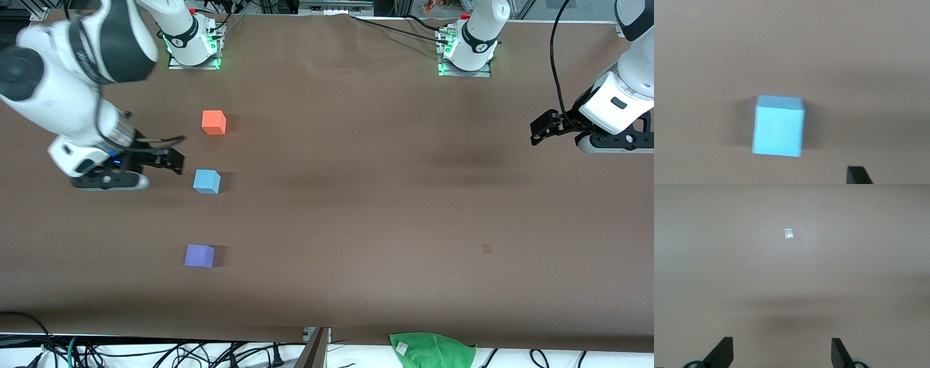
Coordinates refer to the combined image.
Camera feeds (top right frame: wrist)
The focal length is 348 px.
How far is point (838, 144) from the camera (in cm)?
49.5
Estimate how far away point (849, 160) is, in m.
0.50
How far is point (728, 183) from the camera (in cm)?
50.6
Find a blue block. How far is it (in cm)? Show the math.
Location: (778, 127)
Opposite edges: (776, 155), (781, 96)
Span in the image = √((781 - 776)² + (155 - 96)²) = 59 px
Physical span ≈ 7.6 cm
Depth = focal length × physical span / span in the image = 348 × 7.6 / 59 = 44.8 cm
